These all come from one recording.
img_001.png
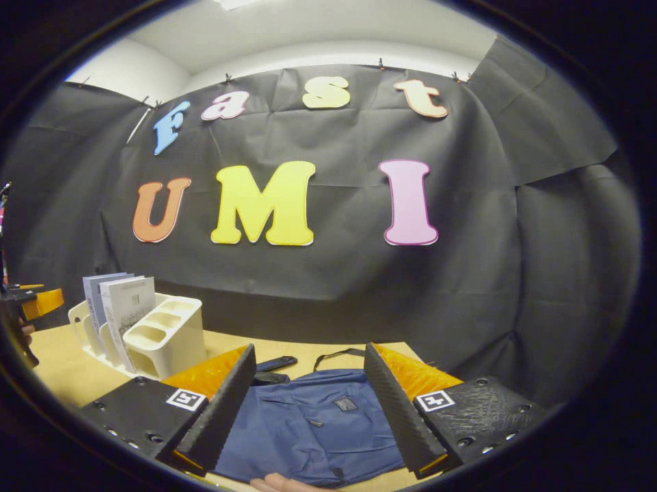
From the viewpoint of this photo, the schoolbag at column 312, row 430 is 21.0 centimeters away.
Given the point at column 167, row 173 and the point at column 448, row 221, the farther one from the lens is the point at column 167, row 173.
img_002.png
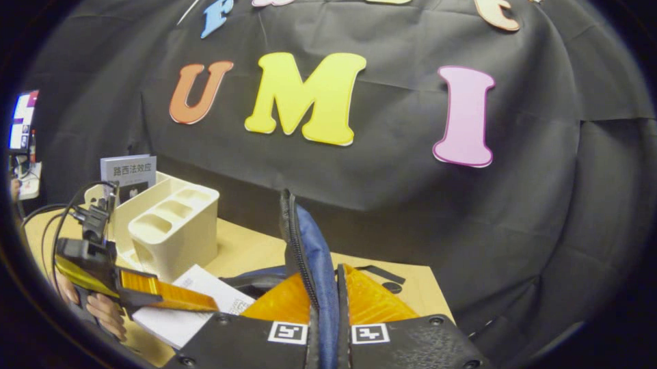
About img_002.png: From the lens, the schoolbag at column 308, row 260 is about 11.8 centimeters away.
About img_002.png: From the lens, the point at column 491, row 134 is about 43.3 centimeters away.
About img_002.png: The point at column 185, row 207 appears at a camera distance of 40.0 centimeters.
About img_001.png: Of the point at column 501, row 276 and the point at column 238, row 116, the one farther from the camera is the point at column 238, row 116.
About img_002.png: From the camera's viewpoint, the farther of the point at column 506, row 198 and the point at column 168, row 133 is the point at column 168, row 133.
